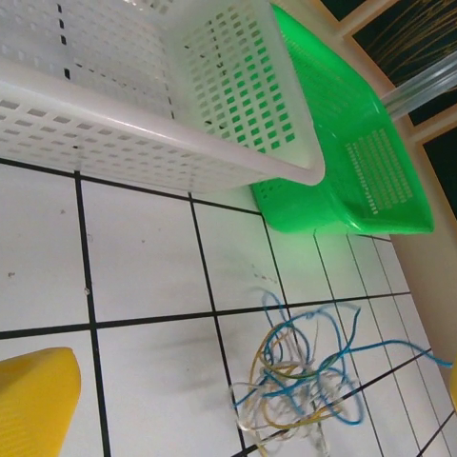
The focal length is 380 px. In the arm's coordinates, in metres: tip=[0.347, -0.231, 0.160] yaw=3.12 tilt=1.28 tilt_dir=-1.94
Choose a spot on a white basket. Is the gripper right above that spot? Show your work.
White basket: at (70, 85)
Where the gripper would land: (16, 436)
Offset right in the image ≈ -0.061 m, after correcting for the viewing angle (in raw pixels, the point is right of the landing spot)
Offset up in the image ≈ 0.096 m
Image right, in the arm's axes = (cos(yaw), sin(yaw)) = (cos(3.12), sin(3.12)) = (-1.000, 0.022)
Image up, in the arm's axes = (-sin(yaw), cos(yaw)) = (-0.022, -1.000)
Move = offset right * image right + offset up * image up = -0.061 * (-1.000, 0.022) + 0.096 * (-0.022, -1.000) = (0.059, -0.097) m
New position = tip + move = (0.347, -0.231) + (0.059, -0.097) = (0.406, -0.328) m
Length of the move = sqrt(0.059^2 + (-0.097)^2) = 0.114 m
Lined up (within 0.02 m)? 0.114 >= 0.02, so no
